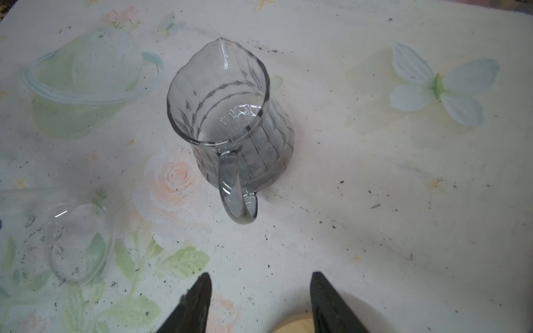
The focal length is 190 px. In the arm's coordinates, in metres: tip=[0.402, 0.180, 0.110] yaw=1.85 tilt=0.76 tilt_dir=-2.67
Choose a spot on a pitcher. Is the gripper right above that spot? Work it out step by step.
Pitcher: at (241, 149)
Spot straight below the gripper: (277, 257)
Offset right in the image: about -0.016 m
Offset up in the image: about 0.077 m
Image right, in the arm's axes = (cos(yaw), sin(yaw)) = (cos(1.85), sin(1.85)) = (-0.276, 0.961)
Image up, in the arm's axes = (-sin(yaw), cos(yaw)) = (-0.961, -0.276)
Move = offset right * image right + offset up * image up = -0.016 * (-0.276, 0.961) + 0.077 * (-0.961, -0.276) = (-0.070, -0.037) m
Goal = tip + move = (0.402, 0.180) + (-0.070, -0.037) = (0.332, 0.143) m
Distance to move = sqrt((-0.070)^2 + (-0.037)^2) = 0.079 m
Lined up (within 0.02 m)? 0.079 >= 0.02, so no
